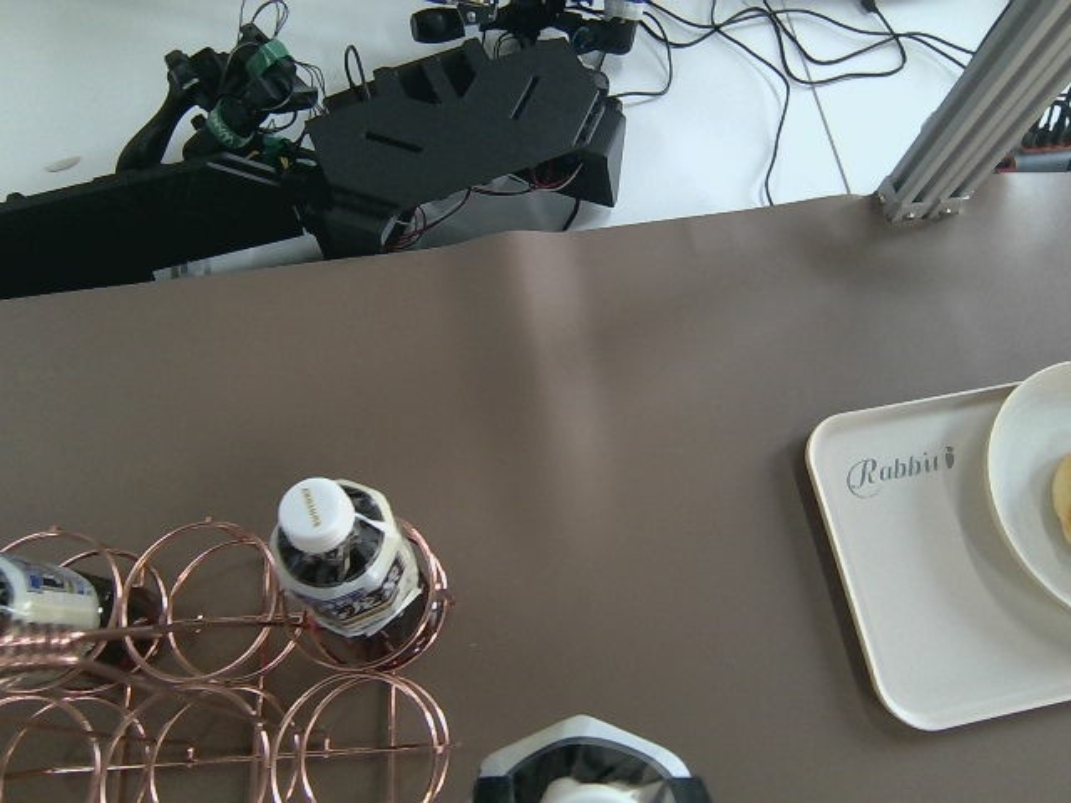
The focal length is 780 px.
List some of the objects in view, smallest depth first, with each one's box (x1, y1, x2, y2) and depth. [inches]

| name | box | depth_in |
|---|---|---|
| bottle with white cap | [269, 477, 420, 637] | 14.5 |
| bottle with white cap | [0, 552, 162, 671] | 16.4 |
| copper wire wine rack | [0, 519, 450, 803] | 20.6 |
| white rectangular tray | [807, 385, 1071, 731] | 21.4 |
| white round plate | [986, 363, 1071, 607] | 23.6 |

